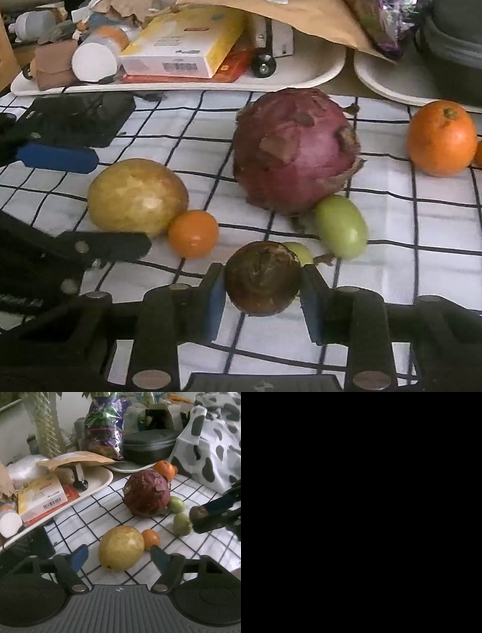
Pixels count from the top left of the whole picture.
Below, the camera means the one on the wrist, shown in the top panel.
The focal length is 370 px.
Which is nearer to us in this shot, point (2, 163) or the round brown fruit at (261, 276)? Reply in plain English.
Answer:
The round brown fruit at (261, 276) is the nearer one.
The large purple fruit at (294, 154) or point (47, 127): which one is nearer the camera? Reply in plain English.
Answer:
It's the large purple fruit at (294, 154).
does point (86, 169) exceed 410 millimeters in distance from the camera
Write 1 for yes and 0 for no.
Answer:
0
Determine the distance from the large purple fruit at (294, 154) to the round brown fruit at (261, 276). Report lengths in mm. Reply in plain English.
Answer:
Looks like 78 millimeters.
